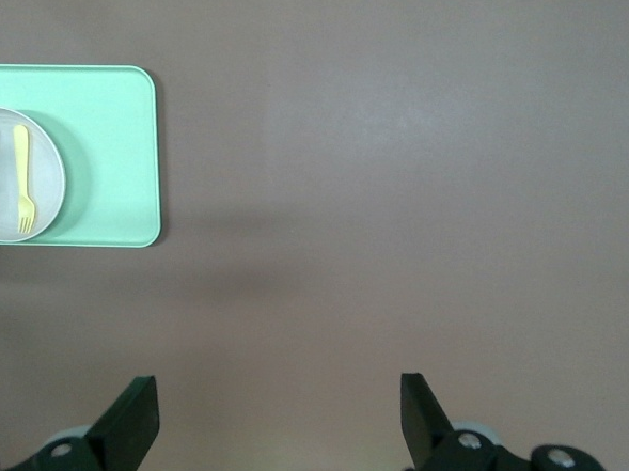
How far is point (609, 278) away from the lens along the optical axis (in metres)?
0.637

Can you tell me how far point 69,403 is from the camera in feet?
2.238

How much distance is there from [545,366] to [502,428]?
4.92 inches

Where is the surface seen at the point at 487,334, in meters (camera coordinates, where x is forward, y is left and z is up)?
(0.655, -0.272, -0.156)

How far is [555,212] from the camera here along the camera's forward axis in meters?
0.620

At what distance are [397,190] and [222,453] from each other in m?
0.523

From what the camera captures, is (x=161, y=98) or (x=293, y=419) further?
(x=293, y=419)

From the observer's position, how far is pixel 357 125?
600 mm

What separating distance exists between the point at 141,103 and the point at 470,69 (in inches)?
18.75

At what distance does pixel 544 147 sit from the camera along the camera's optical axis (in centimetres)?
60.3

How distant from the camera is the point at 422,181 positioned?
61.3cm

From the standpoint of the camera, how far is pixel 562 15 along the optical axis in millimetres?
571

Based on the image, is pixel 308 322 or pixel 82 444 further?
pixel 308 322

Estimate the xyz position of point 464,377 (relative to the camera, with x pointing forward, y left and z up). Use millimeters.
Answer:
(668, -240, -228)

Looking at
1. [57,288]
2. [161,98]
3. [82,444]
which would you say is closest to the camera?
[82,444]

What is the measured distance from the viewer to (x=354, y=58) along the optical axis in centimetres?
58.3

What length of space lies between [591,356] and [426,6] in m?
0.590

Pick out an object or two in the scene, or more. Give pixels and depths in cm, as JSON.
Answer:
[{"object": "plate", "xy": [43, 181], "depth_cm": 61.0}, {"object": "tray", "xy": [113, 154], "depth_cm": 60.8}]
